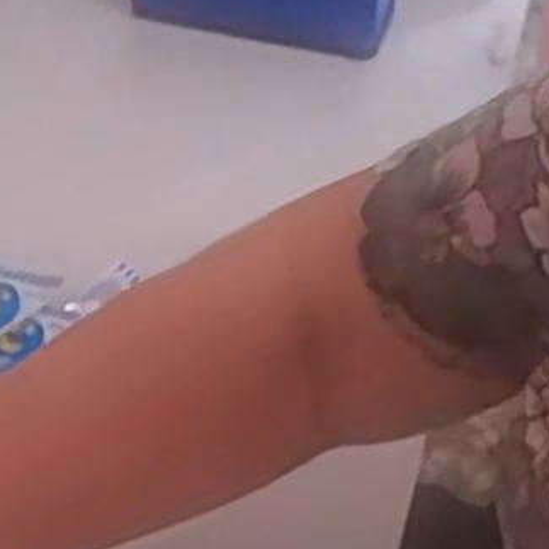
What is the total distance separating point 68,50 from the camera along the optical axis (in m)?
0.757

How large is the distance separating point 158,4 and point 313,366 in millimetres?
396

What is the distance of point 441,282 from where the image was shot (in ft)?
1.089

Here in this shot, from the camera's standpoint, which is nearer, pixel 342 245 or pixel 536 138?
pixel 536 138

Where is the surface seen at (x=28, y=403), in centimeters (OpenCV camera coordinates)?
(-7.3, 3.8, 35.7)

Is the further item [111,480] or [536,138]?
[111,480]

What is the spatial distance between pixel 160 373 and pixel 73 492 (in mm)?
44

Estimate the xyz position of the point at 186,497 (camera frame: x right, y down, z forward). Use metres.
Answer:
(-0.028, 0.069, 0.378)

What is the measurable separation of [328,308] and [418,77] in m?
0.501

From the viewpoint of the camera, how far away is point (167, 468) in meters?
0.368

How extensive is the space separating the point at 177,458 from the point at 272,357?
0.138ft

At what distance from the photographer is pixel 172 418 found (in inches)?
14.27

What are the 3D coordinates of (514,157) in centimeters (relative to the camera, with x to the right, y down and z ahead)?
(6.1, -3.0, 31.7)

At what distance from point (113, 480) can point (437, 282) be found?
0.114m

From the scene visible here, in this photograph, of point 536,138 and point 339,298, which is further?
point 339,298

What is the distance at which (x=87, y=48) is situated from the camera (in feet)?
2.478

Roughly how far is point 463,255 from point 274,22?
408 millimetres

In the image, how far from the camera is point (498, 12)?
2.722 ft

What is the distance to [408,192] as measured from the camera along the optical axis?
1.125ft

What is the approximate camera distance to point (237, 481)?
1.261ft

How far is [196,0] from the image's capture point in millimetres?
703
